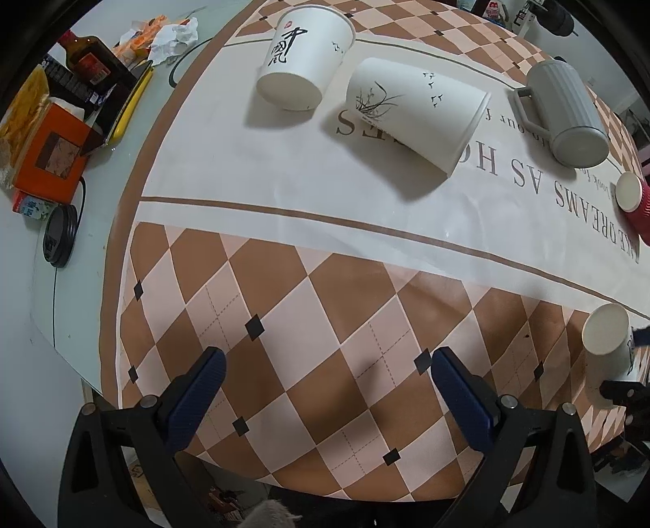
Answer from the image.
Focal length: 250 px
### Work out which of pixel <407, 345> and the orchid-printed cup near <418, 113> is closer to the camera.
The orchid-printed cup near <418, 113>

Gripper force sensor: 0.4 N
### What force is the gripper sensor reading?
The gripper force sensor reads 0.4 N.

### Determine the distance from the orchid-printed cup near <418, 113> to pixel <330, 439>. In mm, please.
About 287 mm

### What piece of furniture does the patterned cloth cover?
Table

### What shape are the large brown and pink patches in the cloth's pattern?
Diamonds

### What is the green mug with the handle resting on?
The mug is grey; it's on the tablecloth.

